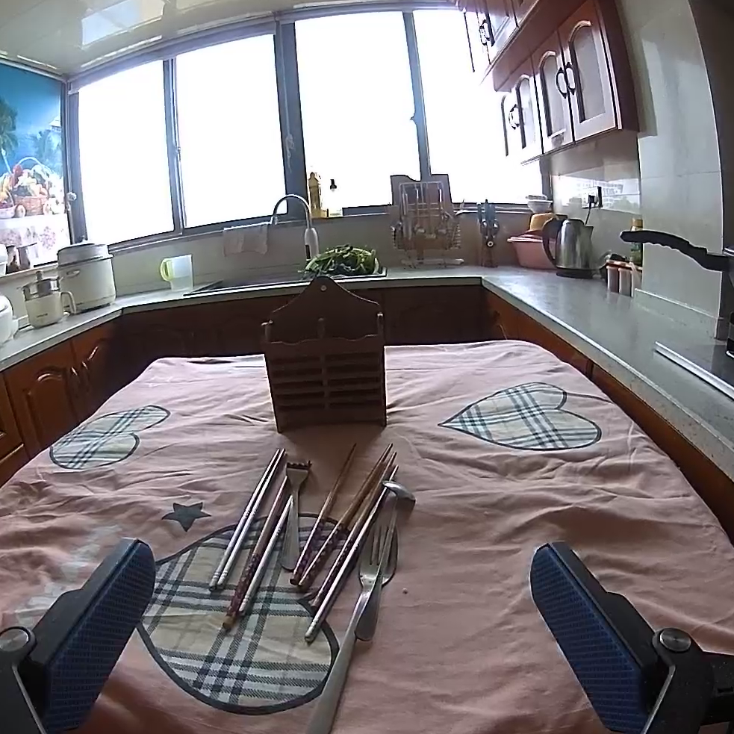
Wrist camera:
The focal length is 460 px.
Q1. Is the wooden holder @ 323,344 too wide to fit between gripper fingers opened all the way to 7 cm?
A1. yes

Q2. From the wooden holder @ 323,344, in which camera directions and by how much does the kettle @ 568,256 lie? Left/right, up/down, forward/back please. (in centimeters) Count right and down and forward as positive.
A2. +86.8, -49.3, +94.8

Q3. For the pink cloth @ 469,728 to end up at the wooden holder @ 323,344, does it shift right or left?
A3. left

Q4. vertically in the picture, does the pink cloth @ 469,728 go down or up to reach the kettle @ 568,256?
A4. up

